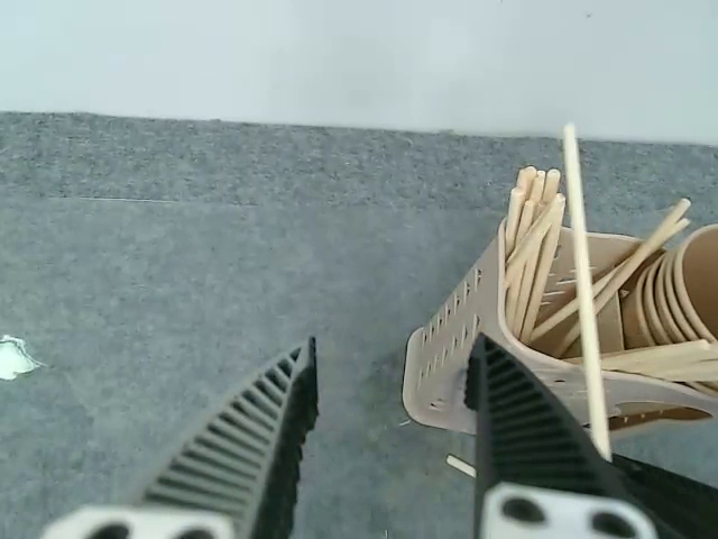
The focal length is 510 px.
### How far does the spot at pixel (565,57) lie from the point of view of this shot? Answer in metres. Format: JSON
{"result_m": 0.435}

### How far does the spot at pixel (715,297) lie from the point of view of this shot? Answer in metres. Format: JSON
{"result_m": 0.261}

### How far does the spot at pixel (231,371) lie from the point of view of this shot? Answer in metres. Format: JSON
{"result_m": 0.347}

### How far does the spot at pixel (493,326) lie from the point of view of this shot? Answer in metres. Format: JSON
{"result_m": 0.229}

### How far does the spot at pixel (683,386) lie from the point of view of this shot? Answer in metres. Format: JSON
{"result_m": 0.222}

